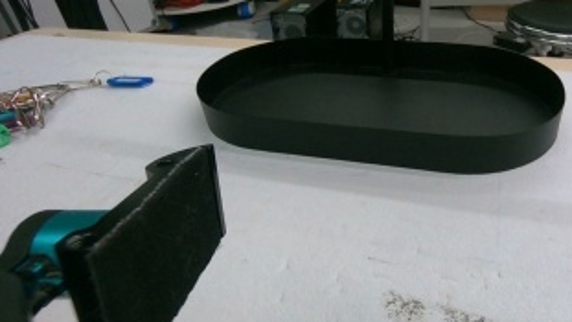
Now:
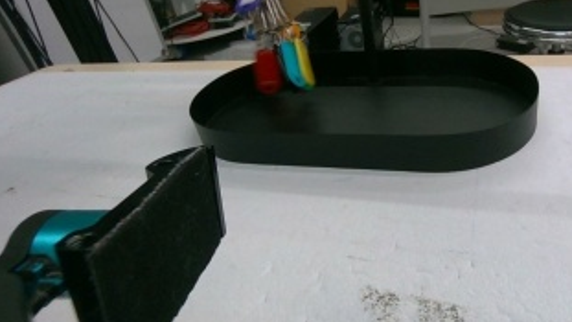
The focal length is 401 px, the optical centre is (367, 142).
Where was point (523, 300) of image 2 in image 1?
[554, 316]
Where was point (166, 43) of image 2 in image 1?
[157, 13]
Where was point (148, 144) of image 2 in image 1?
[149, 120]
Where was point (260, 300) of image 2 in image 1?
[276, 300]
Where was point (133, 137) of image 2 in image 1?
[132, 112]
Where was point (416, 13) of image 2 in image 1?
[416, 3]
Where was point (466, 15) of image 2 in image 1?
[464, 9]
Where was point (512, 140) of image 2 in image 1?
[535, 146]
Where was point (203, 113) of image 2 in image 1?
[209, 92]
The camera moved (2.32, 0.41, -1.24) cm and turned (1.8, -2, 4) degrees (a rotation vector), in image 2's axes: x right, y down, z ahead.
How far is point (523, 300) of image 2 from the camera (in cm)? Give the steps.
Same point in image 1: (554, 316)
Lens distortion: small
Corrected for the turn = (554, 316) rotated by (-1.8, 2, -4) degrees = (587, 320)
Disparity in x = 587 - 523 = 64 px
Pixels from centre = 587 - 367 = 220 px
Depth = (focal length * move right - pixels from centre * move ahead) / disparity = (401 * 2.32 - 220 * (-1.24)) / 64 = (930.32 - (-272.8)) / 64 = 1203.12 / 64 = 18.8 cm
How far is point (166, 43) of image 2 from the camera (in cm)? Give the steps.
Same point in image 1: (157, 13)
Lens distortion: small
Corrected for the turn = (157, 13) rotated by (-1.8, 2, -4) degrees = (169, 43)
Disparity in x = 169 - 166 = 3 px, too small to triangulate
Estimated depth ≈ 263.9 cm
